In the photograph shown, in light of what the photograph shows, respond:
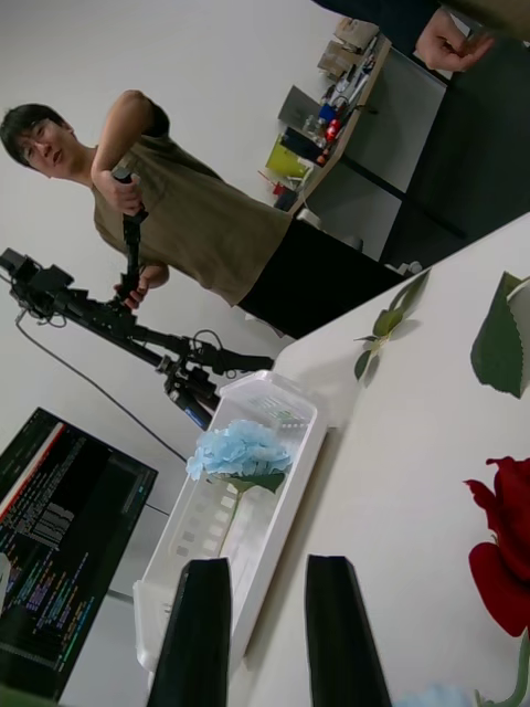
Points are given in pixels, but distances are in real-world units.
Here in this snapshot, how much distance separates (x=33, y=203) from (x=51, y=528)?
61.91 inches

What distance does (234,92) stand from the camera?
2529mm

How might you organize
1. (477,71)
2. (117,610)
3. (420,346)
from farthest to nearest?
(477,71), (117,610), (420,346)

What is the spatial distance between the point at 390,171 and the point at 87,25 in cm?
194.3

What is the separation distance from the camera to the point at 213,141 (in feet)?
8.13

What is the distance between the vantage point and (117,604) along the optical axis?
201.4 centimetres

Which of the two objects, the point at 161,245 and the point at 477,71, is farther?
the point at 477,71

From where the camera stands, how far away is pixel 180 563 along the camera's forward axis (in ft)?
2.36

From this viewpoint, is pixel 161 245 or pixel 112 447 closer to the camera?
pixel 161 245

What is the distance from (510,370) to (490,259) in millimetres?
154

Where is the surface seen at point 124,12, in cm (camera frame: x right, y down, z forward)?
(-74.7, -189.3, 237.2)

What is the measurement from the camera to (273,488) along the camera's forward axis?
1.912 feet

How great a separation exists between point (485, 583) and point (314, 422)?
0.35 meters

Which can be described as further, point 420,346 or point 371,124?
point 371,124

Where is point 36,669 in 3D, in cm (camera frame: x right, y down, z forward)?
(-77.1, 109.3, 149.0)

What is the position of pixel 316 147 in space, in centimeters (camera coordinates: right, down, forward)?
(26.7, -97.5, 202.8)

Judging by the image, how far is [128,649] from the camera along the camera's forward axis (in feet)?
6.62

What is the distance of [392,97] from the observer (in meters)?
2.87

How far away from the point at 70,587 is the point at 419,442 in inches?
68.30

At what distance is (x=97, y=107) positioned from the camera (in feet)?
7.57

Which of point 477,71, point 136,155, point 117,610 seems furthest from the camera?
point 477,71

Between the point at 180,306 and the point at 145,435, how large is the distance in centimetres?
71.8

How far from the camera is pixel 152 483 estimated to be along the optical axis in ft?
6.80
